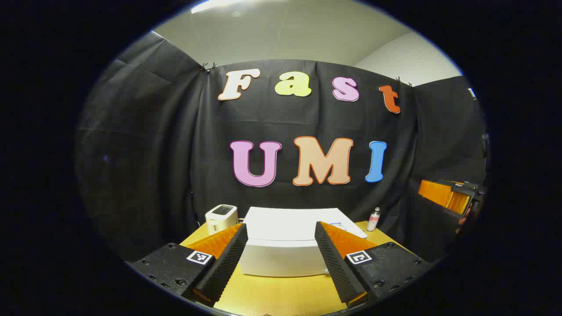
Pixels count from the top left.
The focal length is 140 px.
Input: Where along the depth axis is point x=207, y=170, counting from the camera (cm)? Leave out the unit.
Output: 82
Input: Where along the depth axis is point x=192, y=111, counting from the camera (cm)? Leave out the unit.
Output: 81
Input: Where along the depth axis is point x=392, y=132, counting from the camera (cm)? Leave out the unit.
Output: 73
Input: Where along the depth axis is point x=303, y=184, counting from the camera (cm)? Leave out the unit.
Output: 78
Input: Where along the depth axis is point x=172, y=173, counting from the camera (cm)? Leave out the unit.
Output: 68
Input: Where along the depth axis is point x=243, y=192, counting from the camera (cm)? Leave out the unit.
Output: 82
Input: What's the camera depth reading for point x=248, y=127 (cm)? Leave out the unit.
Output: 81
